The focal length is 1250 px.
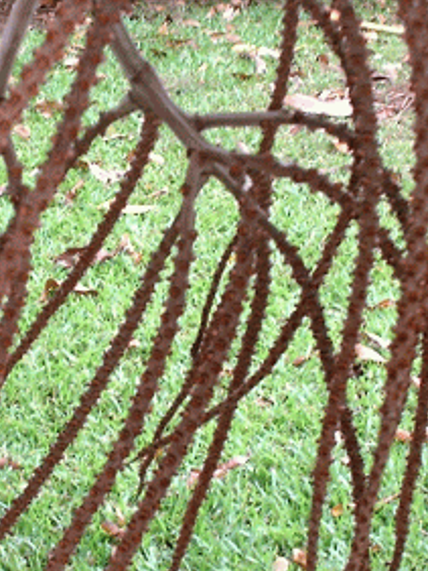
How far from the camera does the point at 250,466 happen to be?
8.79 feet

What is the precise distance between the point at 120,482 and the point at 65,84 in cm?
249

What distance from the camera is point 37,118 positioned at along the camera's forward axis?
4.58 metres

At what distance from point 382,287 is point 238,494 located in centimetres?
104

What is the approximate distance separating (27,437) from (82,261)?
1.77 meters

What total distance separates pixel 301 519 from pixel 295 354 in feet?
2.25

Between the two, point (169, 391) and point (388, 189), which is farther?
point (169, 391)

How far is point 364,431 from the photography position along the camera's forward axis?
2807 millimetres

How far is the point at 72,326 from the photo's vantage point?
316cm

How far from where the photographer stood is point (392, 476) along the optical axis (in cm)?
267

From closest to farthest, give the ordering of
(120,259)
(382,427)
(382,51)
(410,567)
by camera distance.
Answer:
(382,427) → (410,567) → (120,259) → (382,51)

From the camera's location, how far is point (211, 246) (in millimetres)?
3542

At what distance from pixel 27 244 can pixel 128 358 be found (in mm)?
2488

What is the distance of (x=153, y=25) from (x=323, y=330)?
15.8 ft

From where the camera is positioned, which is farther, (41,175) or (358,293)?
(358,293)

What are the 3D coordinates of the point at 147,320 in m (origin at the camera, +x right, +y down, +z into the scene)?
(-0.17, 0.09, 3.26)

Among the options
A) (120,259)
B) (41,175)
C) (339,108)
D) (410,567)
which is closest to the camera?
(41,175)

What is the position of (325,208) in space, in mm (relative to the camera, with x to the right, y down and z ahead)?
(341, -237, 3876)

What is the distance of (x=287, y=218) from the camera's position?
3729 mm

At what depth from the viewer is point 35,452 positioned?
8.78ft

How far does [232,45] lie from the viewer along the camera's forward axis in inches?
208

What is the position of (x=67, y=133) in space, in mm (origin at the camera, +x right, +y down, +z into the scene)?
(-73, -76, 622)

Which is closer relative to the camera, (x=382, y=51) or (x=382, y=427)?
(x=382, y=427)
